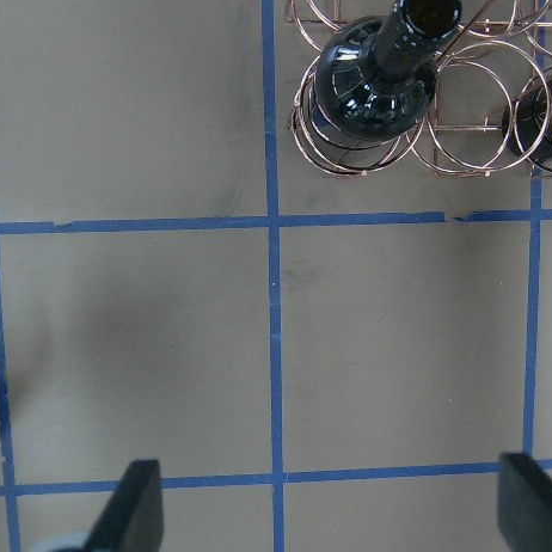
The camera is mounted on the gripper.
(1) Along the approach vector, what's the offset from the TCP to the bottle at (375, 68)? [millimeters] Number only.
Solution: 136
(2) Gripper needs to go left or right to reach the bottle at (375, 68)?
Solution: right
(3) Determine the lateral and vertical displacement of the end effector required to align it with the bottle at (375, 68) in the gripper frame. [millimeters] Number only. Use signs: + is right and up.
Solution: [34, 147]
